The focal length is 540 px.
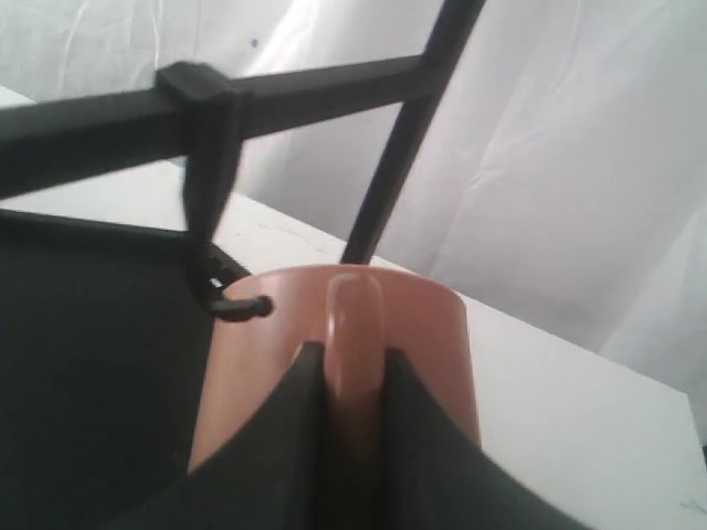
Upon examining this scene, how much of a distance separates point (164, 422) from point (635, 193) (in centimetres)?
56.9

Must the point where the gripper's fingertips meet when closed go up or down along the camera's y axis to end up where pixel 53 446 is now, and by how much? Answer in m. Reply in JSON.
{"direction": "down", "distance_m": 0.042}

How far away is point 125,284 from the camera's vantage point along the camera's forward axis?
0.271 metres

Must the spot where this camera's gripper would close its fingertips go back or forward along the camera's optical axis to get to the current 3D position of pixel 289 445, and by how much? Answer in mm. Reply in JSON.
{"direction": "back", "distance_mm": 43}

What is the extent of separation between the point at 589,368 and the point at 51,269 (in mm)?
545

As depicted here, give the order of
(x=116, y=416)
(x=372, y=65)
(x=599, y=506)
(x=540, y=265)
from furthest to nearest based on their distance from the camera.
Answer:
(x=540, y=265) > (x=599, y=506) > (x=116, y=416) > (x=372, y=65)

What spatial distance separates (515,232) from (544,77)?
0.189 metres

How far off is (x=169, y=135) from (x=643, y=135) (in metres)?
0.593

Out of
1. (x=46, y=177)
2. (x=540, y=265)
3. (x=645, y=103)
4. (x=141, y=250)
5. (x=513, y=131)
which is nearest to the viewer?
(x=46, y=177)

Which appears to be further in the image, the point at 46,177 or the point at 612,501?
the point at 612,501

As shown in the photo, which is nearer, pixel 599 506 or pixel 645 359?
pixel 599 506

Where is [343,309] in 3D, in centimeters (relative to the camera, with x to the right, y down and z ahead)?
(-0.2, 1.3, 10.2)

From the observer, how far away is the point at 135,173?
0.651m

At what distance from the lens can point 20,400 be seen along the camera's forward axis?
0.209 meters

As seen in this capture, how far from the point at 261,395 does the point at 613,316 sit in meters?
0.678

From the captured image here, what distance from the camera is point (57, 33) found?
31.32 inches

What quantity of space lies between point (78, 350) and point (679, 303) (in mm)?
662

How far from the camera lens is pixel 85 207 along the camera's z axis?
1.899 feet

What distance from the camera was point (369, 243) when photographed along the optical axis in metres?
0.232

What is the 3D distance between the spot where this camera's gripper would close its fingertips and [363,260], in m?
0.120

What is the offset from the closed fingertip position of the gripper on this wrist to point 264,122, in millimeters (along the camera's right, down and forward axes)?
(-19, -59, 1)

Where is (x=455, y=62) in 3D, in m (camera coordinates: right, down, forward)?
(0.036, -0.062, 0.188)

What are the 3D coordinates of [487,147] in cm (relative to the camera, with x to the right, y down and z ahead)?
(15.9, -11.1, 63.7)

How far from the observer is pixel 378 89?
6.20 inches

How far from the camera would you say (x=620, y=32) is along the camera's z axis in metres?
0.540

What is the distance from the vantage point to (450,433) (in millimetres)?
83

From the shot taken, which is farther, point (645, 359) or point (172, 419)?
point (645, 359)
